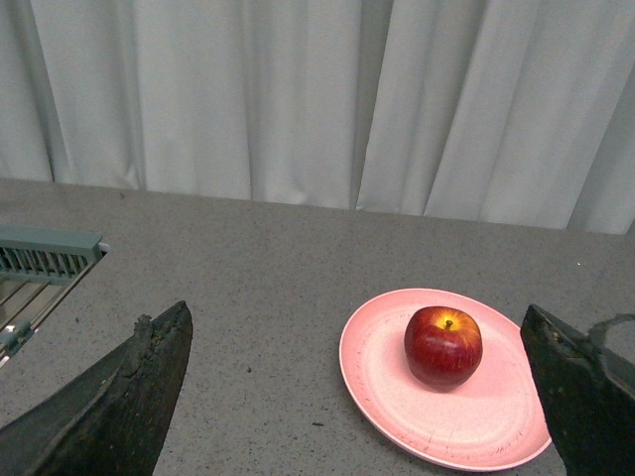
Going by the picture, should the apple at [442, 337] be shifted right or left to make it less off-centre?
left
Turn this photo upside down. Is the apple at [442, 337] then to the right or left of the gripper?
left
